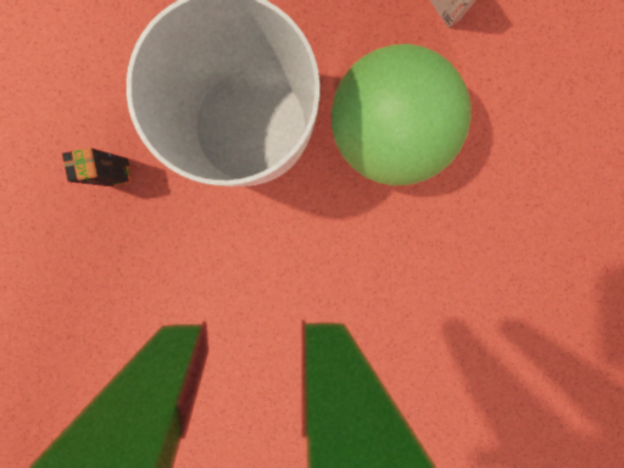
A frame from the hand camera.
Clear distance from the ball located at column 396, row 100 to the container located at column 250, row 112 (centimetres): 1cm
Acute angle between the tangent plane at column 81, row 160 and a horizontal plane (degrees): 0°
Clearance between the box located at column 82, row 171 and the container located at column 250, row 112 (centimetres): 4cm
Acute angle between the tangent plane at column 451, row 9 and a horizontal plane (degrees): 90°
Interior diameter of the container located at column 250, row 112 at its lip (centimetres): 7cm
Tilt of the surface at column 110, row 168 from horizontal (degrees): 90°
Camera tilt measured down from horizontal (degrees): 87°
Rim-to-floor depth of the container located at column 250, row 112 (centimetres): 9cm
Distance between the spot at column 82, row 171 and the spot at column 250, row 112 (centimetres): 9cm
